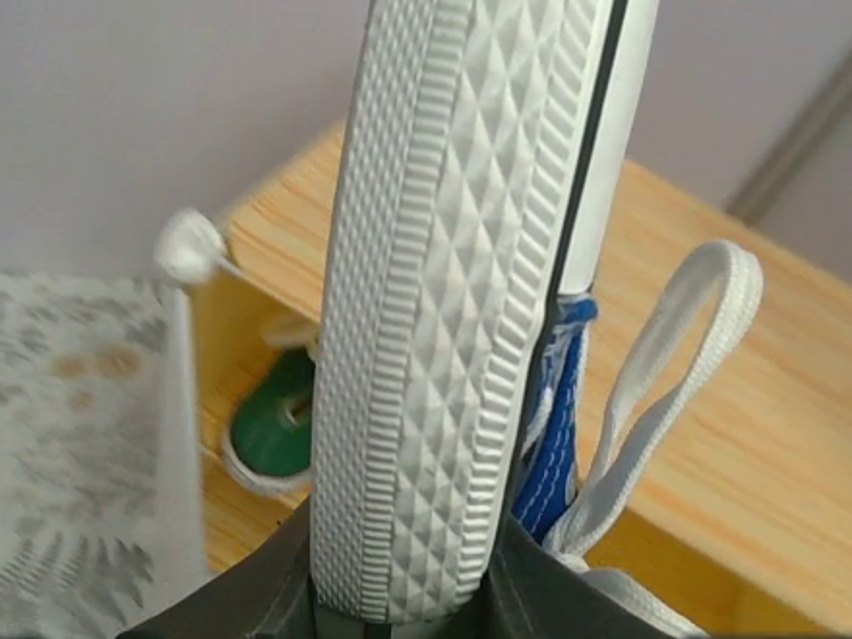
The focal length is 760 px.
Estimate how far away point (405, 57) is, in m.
0.08
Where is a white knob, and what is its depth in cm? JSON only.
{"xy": [190, 252], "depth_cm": 34.8}
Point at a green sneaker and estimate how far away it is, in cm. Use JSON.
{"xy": [268, 442], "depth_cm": 44.4}
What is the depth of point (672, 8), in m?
0.64
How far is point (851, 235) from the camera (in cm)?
73.9
